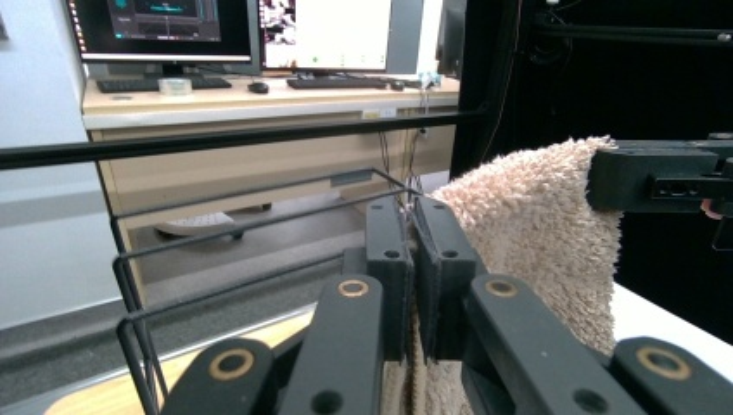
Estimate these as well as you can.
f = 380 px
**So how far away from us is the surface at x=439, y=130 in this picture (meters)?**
1.820 meters.

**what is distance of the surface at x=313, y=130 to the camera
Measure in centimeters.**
111.4 centimeters.

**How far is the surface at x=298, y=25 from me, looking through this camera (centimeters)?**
162.7 centimeters.

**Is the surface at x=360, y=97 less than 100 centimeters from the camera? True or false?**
False.

